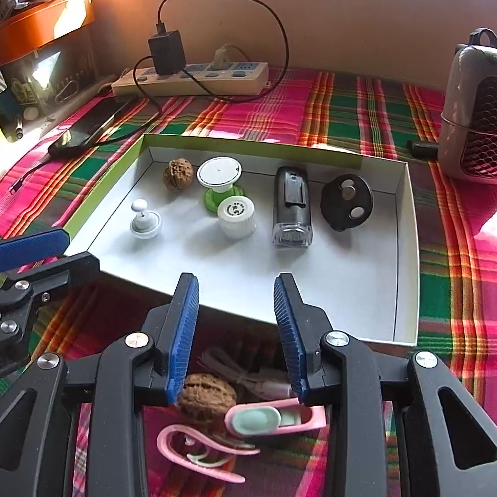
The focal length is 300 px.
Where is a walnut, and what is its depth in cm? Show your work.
Location: (179, 173)
Endpoints: (178, 158), (178, 190)
Apparent span = 190 − 158 = 32 px
True span ≈ 2.8 cm
Depth = focal length × true span ÷ apparent span = 300 × 2.8 ÷ 32 = 26.2 cm
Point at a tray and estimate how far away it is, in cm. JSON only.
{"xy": [361, 275], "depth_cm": 18.6}
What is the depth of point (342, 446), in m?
0.04
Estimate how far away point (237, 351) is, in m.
0.16
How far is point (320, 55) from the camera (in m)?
0.43
